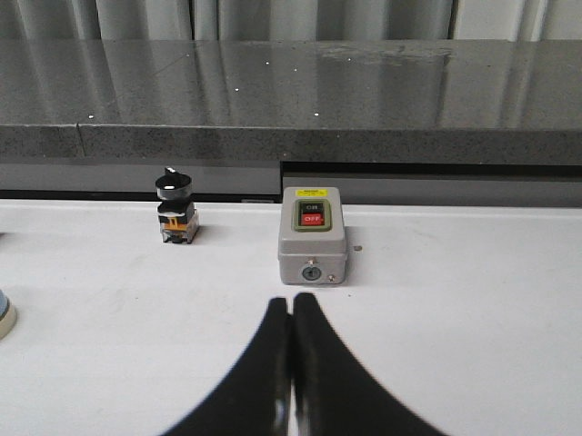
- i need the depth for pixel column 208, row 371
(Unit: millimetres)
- 315 millimetres.
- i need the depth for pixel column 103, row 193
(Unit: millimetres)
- 549 millimetres.
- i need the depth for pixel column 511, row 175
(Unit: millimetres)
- 502 millimetres.
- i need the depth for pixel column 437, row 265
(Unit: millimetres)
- 420 millimetres.
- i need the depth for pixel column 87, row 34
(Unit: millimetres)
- 1067 millimetres.
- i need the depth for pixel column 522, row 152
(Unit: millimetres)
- 471 millimetres.
